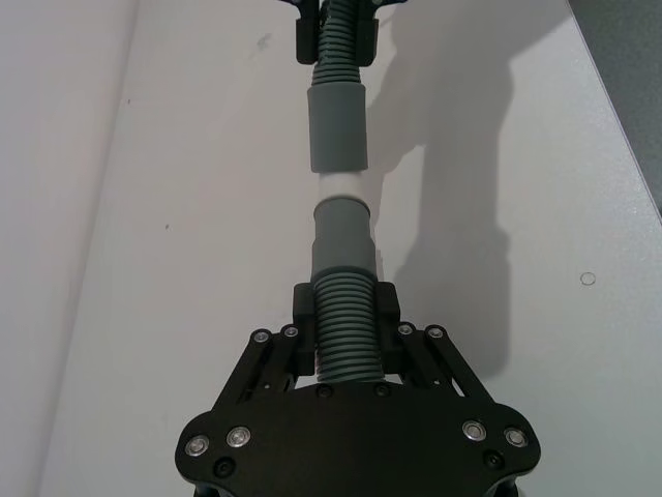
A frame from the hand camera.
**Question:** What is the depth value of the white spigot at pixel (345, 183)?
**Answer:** 175 millimeters

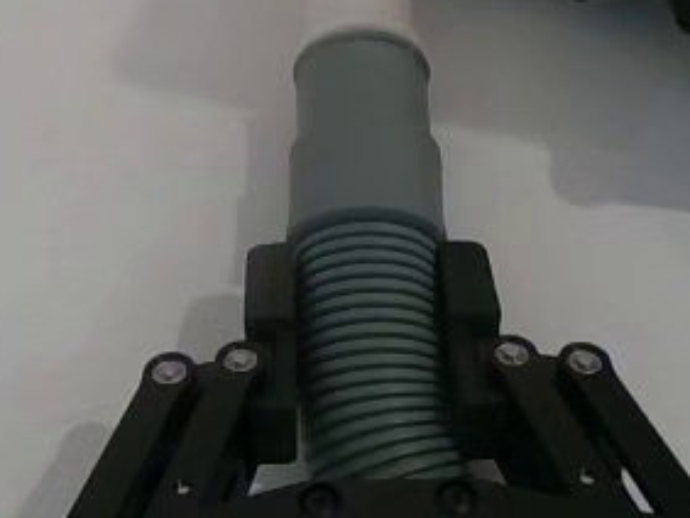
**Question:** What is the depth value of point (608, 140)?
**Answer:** 197 millimeters

